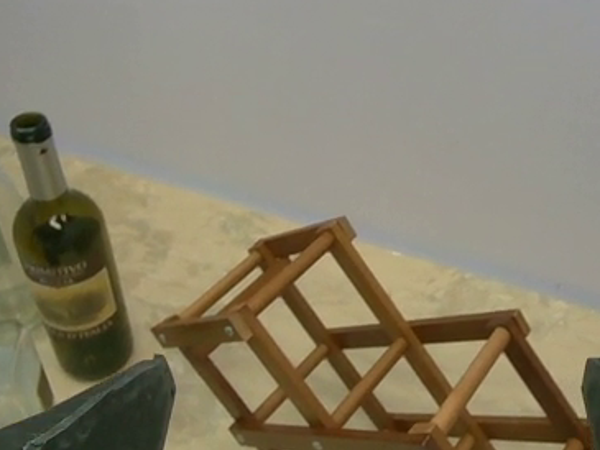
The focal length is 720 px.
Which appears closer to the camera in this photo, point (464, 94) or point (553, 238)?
point (464, 94)

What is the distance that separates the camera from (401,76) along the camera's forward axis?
73.1 cm

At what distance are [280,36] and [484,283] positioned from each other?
36.8cm

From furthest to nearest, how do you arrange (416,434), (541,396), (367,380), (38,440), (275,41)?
(275,41) → (367,380) → (541,396) → (416,434) → (38,440)

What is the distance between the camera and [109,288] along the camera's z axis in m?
0.674

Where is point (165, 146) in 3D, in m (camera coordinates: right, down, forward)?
(-0.170, -0.101, 0.941)

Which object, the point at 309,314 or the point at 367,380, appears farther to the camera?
the point at 309,314

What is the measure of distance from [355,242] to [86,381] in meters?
0.342

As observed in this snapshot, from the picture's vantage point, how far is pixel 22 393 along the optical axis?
0.544 m

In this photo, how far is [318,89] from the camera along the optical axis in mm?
786

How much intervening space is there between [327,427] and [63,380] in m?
0.316

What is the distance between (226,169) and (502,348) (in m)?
0.517

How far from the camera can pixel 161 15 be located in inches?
31.90

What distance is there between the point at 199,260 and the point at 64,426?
2.501 ft

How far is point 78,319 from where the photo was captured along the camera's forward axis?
67.1 centimetres

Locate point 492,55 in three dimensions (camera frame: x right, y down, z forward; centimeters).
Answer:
(18.7, -16.6, 67.1)

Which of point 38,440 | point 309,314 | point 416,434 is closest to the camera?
point 38,440

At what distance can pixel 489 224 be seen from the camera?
0.807 metres

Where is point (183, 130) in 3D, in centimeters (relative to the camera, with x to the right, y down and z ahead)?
(-14.2, -11.9, 91.0)

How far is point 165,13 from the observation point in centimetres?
80.7

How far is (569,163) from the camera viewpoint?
71.2cm

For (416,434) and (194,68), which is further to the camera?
(194,68)

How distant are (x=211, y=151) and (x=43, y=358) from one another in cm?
31.0
